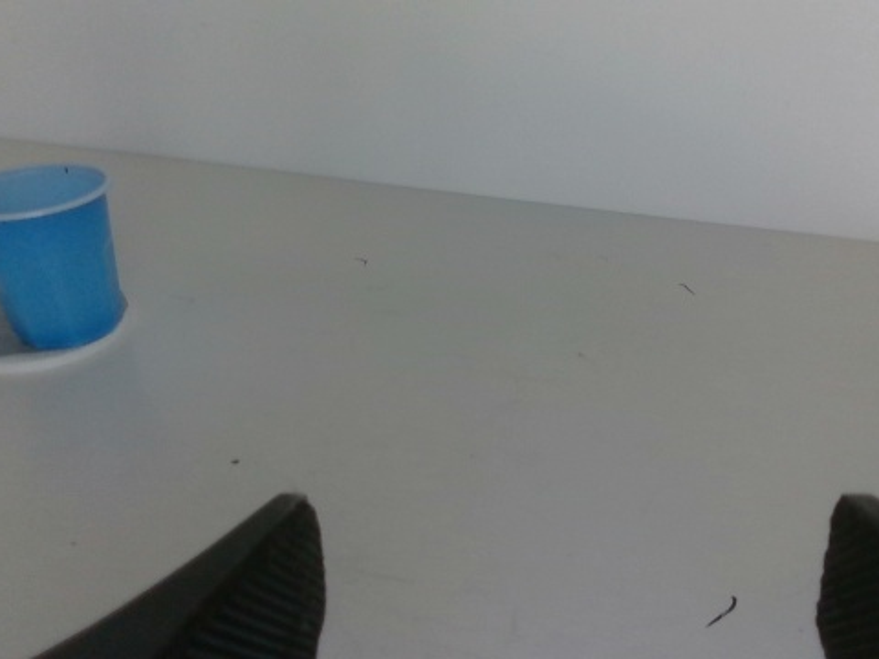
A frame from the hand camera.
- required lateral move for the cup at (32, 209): Left
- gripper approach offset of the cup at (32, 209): 30.7 centimeters
